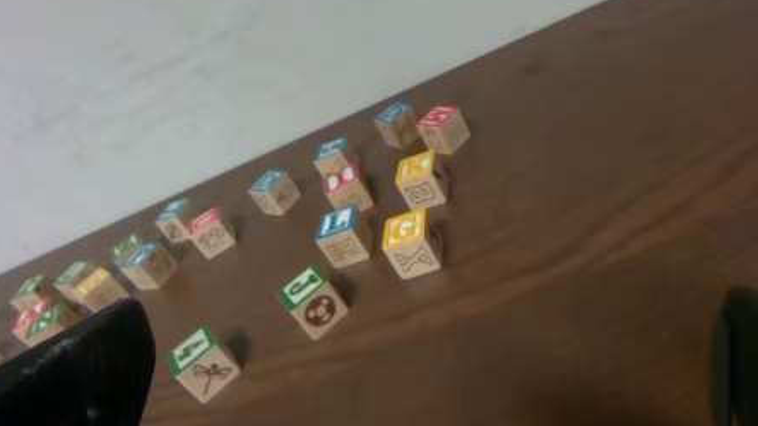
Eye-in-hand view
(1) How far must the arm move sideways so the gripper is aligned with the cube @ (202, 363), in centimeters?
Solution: left by 14.1
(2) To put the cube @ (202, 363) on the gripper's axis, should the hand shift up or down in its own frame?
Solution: down
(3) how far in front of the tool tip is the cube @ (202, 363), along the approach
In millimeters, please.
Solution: 187
